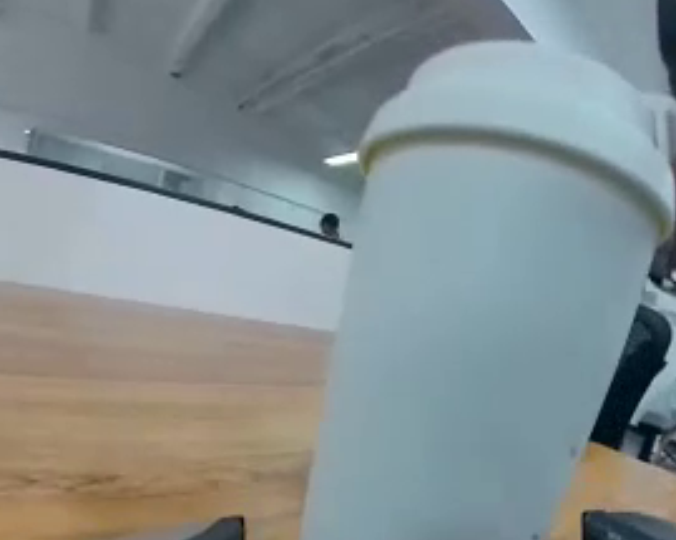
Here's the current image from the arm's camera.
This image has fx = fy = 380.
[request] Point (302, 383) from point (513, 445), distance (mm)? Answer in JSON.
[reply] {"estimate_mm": 427}
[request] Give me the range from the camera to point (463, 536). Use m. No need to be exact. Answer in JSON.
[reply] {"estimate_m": 0.07}
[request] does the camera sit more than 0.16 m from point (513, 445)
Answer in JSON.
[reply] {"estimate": false}
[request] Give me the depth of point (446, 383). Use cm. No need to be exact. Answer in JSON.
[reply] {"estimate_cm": 7}
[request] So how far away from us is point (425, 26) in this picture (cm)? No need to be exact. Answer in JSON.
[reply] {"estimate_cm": 351}
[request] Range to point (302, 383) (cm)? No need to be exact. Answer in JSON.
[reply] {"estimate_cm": 47}
